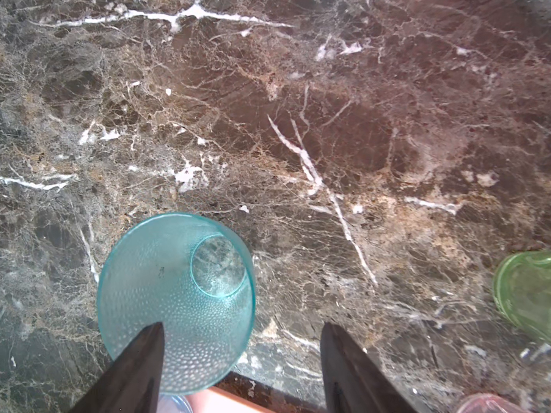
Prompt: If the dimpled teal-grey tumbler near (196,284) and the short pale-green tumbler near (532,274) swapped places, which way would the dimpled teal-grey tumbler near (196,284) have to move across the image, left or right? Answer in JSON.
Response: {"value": "right"}

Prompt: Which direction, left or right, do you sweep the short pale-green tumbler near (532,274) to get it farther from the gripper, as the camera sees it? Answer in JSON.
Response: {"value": "right"}

